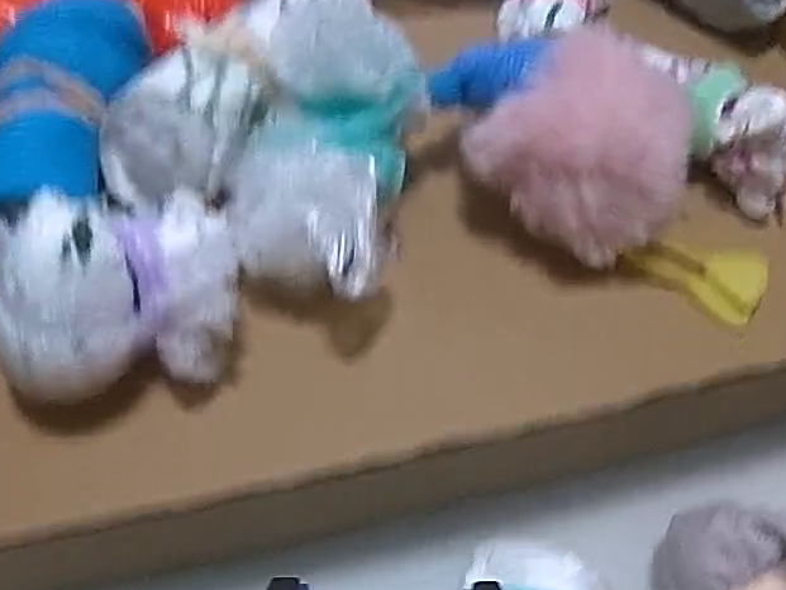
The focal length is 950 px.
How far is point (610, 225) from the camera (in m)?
0.25
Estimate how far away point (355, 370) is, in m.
0.25
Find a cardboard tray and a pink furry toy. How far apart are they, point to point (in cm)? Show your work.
Cardboard tray: at (496, 367), depth ≈ 25.4 cm
Pink furry toy: at (581, 144), depth ≈ 23.9 cm
Difference across the image ≈ 6.2 cm
Depth difference = 25.4 − 23.9 = 1.5 cm
Total distance = √(difference across the image² + depth difference²) = √(6.2² + 1.5²) = 6.4 cm
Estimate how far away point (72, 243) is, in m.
0.21
